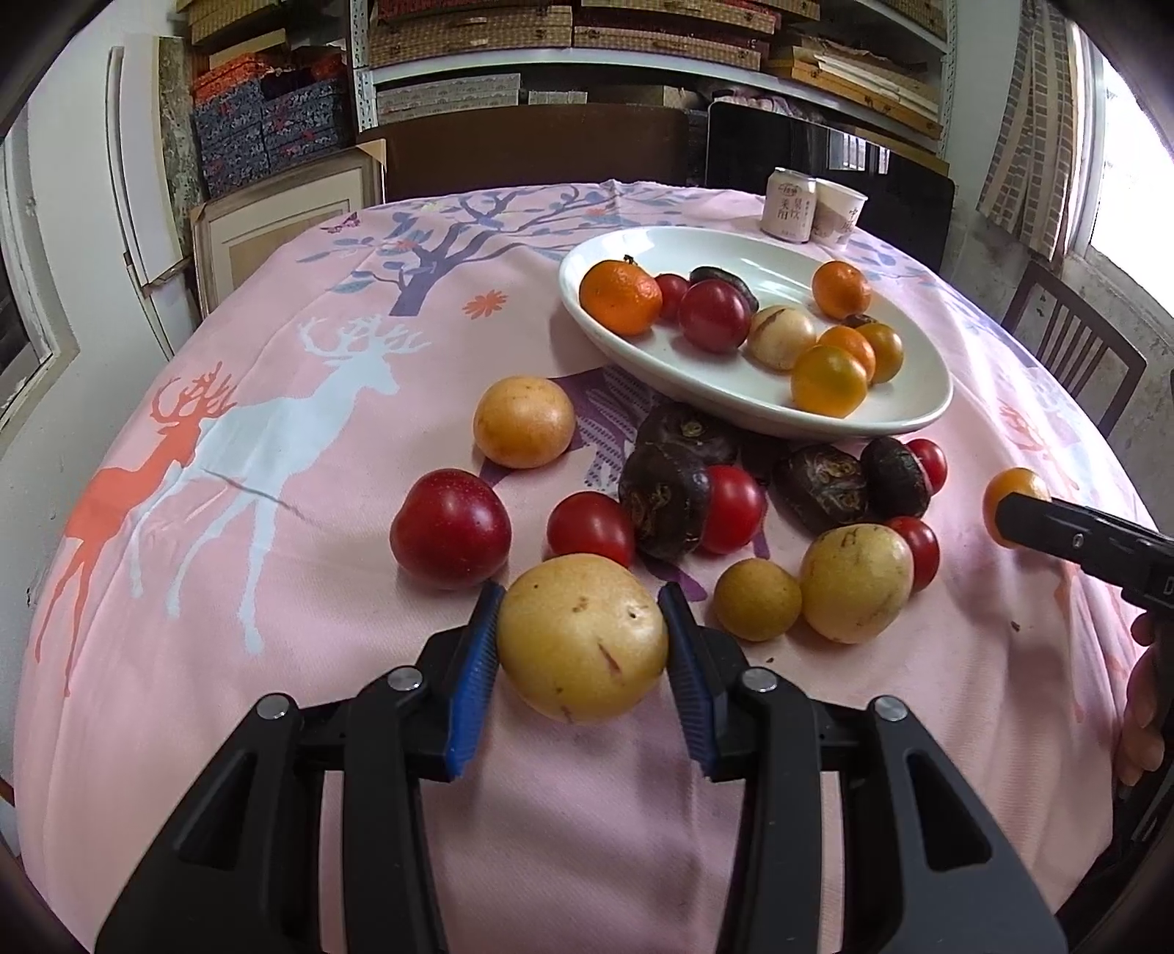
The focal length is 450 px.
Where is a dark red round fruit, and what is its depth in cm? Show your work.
Location: (450, 528)
Opposite edges: (402, 504), (505, 559)
Apparent span = sqrt((505 - 402)**2 + (559 - 504)**2) = 117 px
Real span ~ 3.6 cm
Depth = focal length * real span / apparent span = 450 * 3.6 / 117 = 13.8 cm
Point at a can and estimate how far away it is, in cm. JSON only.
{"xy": [789, 210], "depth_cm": 42.9}
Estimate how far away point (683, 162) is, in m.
1.00
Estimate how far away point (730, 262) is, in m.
0.33
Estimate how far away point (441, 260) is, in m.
0.36
